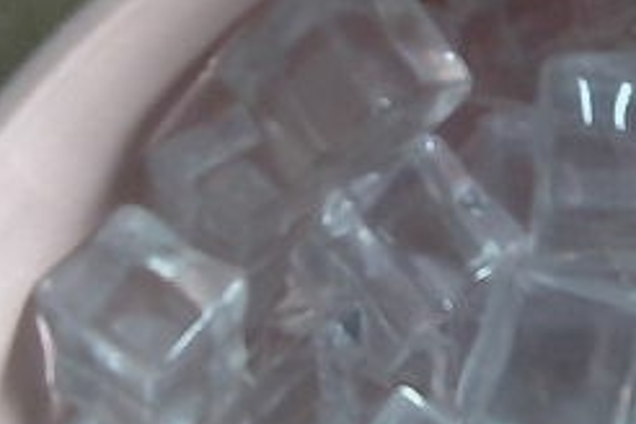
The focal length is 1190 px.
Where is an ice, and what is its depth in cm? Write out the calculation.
Location: (619, 200)
Edges: (617, 53), (617, 267)
Apparent span = 267 - 53 = 214 px
Physical span: about 3.0 cm
Distance from the camera = focal length * physical span / apparent span = 1190 * 3.0 / 214 = 16.7 cm
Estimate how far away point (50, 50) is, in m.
0.120
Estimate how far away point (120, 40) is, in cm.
12.7
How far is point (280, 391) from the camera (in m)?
0.171
